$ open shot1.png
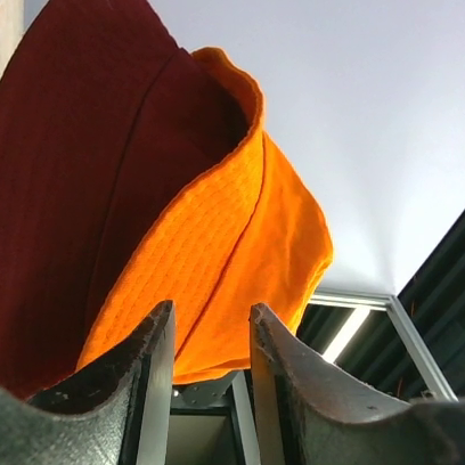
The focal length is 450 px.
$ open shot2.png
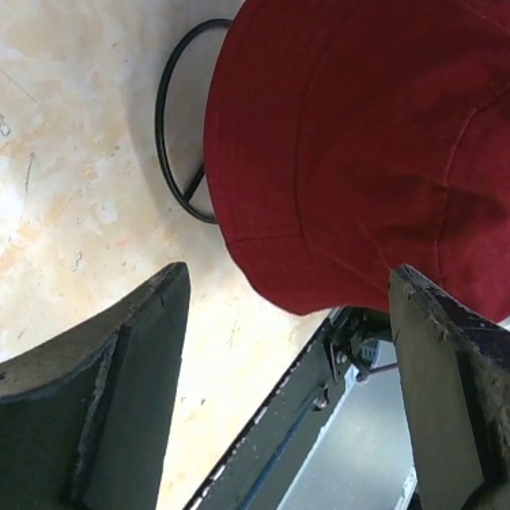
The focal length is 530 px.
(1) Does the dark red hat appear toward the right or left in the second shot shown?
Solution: Right
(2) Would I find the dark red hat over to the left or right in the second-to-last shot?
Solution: Left
